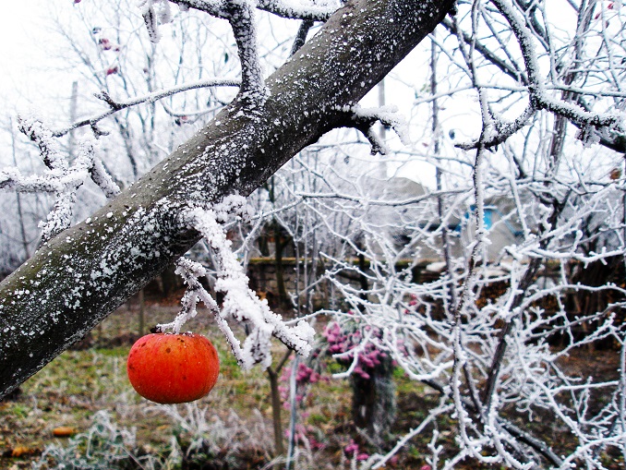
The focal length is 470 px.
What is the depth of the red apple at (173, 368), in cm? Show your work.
Edges: (126, 368), (219, 368)
Actual span: about 22.3 cm
Apparent span = 219 - 126 = 93 px
Depth = focal length * actual span / apparent span = 470 * 22.3 / 93 = 112.7 cm
